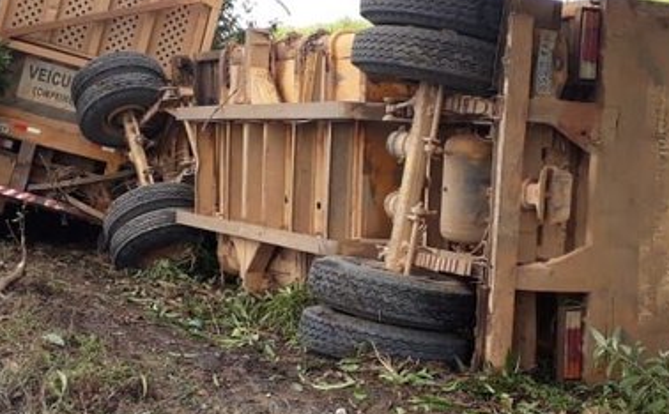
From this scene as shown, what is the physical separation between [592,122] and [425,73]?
2.57 ft

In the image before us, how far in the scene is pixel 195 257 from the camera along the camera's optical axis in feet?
27.9

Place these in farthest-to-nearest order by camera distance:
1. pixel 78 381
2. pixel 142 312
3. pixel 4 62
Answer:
pixel 4 62
pixel 142 312
pixel 78 381

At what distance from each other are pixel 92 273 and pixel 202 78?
181 cm

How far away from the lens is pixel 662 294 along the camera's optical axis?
533cm

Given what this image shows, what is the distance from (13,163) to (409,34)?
19.6 feet

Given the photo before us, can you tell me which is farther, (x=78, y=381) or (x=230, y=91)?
(x=230, y=91)

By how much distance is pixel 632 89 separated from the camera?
17.2 ft

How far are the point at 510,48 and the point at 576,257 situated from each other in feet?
3.19

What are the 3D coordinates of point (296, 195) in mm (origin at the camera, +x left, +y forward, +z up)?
(223, 6770, 68)

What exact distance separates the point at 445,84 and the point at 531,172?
1.88 feet

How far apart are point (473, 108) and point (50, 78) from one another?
610 cm

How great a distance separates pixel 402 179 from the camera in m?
5.76

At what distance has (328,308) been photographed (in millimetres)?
5761

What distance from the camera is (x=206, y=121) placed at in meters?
8.05

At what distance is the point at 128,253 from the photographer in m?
8.50

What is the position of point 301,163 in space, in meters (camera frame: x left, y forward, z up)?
(0.19, 6.73, 0.25)

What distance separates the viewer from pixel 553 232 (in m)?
5.24

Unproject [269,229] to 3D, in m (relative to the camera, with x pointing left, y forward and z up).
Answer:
(0.40, 7.09, -0.13)

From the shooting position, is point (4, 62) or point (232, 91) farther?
point (4, 62)

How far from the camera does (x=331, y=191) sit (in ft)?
20.9

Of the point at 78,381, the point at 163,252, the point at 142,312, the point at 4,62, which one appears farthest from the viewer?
the point at 4,62

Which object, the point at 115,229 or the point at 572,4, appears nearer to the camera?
the point at 572,4
